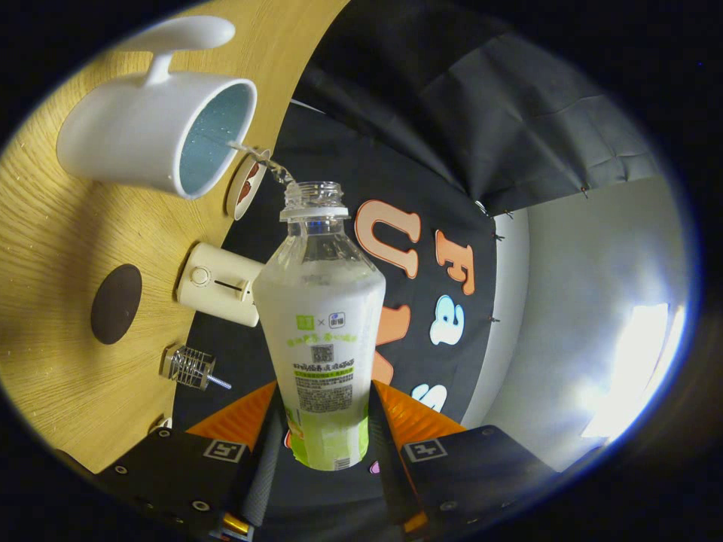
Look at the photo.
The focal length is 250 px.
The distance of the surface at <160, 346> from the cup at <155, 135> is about 0.376 m.
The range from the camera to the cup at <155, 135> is 0.042 m.
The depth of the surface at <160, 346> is 0.266 m.
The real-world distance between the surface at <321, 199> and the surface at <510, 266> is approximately 1.996 m.
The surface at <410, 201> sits 1.036 m from the camera.
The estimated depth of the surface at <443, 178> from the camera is 1.234 m.
